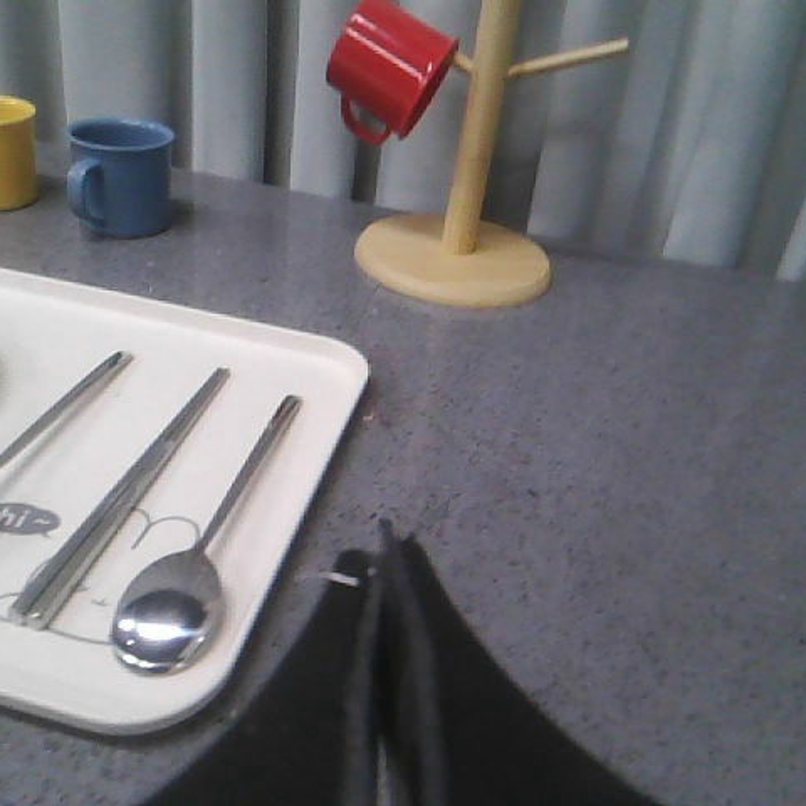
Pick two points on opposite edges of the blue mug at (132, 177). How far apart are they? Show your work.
True size ≈ 7.0 cm
Edges: (67, 176), (168, 179)
Apparent size = √((168 - 67)² + (179 - 176)²) = 101 px
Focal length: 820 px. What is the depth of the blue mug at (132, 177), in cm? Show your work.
Distance from the camera = focal length × true size / apparent size = 820 × 7.0 / 101 = 56.8 cm
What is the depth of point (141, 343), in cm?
47.3
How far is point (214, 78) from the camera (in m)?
0.705
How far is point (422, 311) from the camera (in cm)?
55.3
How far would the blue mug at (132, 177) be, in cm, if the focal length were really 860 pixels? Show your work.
Distance from the camera = focal length × true size / apparent size = 860 × 7.0 / 101 = 59.6 cm
